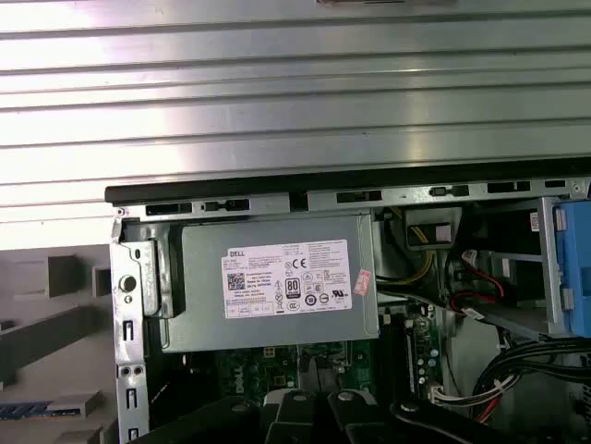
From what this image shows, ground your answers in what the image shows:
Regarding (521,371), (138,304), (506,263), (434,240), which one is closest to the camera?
(138,304)

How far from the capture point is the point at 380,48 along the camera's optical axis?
39.4 centimetres

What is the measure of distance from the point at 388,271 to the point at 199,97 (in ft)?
0.885

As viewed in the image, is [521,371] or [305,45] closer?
[521,371]

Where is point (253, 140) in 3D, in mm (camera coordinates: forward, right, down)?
(387, -45, -91)

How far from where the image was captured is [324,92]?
391 millimetres

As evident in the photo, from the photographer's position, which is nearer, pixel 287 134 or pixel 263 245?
pixel 263 245

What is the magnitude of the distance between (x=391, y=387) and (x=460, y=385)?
0.244ft

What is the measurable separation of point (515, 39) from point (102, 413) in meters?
0.590

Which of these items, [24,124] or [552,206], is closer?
[552,206]

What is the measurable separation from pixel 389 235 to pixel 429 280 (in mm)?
61

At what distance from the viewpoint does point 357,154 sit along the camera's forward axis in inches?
15.33

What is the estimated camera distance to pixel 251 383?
0.357m

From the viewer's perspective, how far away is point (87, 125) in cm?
38.3

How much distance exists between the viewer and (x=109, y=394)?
36.7 cm

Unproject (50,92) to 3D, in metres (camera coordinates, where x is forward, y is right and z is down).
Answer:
(0.383, -0.261, -0.143)

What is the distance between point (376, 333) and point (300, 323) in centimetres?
4.7

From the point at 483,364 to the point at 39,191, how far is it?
1.632 feet

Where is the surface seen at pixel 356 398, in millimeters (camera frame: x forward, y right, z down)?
(109, 18, 51)

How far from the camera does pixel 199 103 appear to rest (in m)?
0.387

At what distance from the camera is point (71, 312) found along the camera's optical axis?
33.8 cm

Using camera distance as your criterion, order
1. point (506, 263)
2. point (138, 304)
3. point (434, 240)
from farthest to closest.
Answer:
point (506, 263) → point (434, 240) → point (138, 304)

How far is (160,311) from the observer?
212 mm
